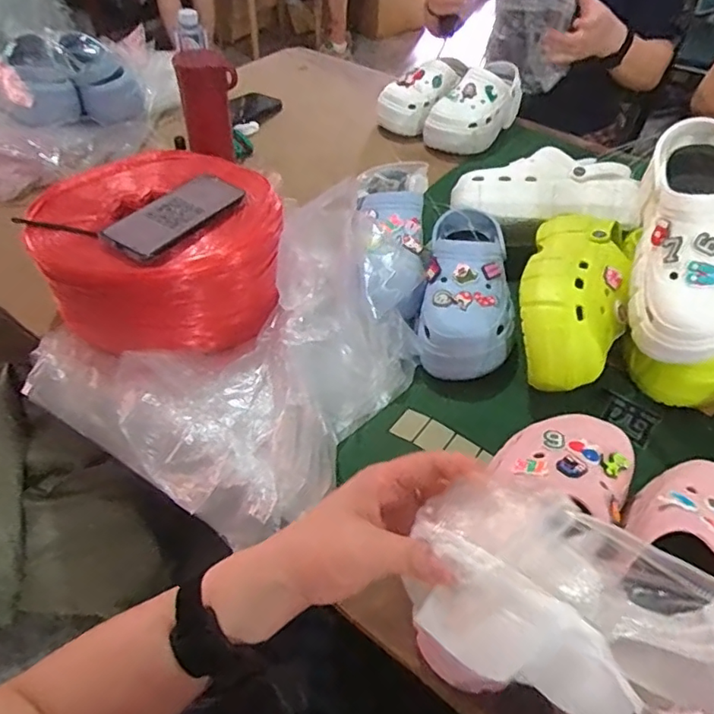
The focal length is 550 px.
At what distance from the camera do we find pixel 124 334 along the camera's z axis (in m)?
0.643

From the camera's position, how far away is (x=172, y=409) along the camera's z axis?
0.592m

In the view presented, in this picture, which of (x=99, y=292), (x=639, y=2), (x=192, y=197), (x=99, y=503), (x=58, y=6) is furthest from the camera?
(x=58, y=6)

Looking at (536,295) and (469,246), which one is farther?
(469,246)

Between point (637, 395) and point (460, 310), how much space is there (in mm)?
234

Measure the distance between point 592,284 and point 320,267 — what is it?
0.320 meters

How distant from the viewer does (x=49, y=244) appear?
24.28 inches

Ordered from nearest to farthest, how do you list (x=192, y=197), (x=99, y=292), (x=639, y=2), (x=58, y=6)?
(x=99, y=292) < (x=192, y=197) < (x=639, y=2) < (x=58, y=6)

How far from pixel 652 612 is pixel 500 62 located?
1118mm

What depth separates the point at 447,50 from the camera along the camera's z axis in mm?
1292

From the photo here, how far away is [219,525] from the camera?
525 mm

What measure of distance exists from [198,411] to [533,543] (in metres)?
0.421

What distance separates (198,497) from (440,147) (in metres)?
0.804

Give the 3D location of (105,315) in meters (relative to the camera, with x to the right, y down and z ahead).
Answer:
(-0.281, -0.046, 0.614)

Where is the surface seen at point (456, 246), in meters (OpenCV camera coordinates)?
(0.118, -0.131, 0.651)

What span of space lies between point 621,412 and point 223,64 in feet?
2.173

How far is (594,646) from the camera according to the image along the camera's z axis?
26.4 cm

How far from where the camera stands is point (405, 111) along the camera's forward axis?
103.2cm

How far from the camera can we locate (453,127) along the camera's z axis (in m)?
1.028

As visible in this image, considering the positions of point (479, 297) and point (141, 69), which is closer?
point (479, 297)

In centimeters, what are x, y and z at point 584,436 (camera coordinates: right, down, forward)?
(20.4, 7.1, 49.2)

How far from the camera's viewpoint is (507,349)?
0.636 metres

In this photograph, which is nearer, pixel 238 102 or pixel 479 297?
pixel 479 297
